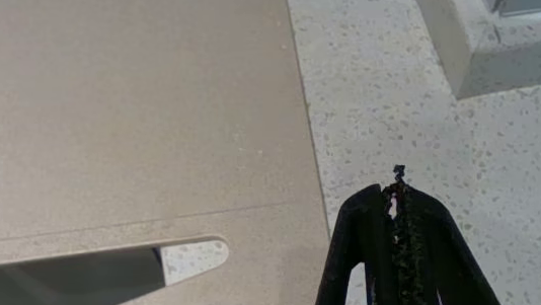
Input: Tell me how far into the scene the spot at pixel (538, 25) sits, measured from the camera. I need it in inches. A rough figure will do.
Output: 13 in
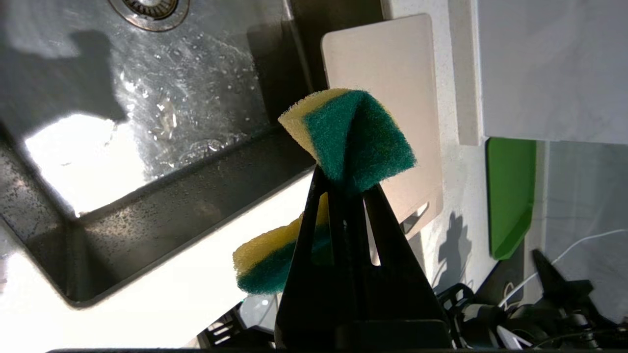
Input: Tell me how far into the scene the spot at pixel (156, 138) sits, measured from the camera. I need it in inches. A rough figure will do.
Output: 20 in
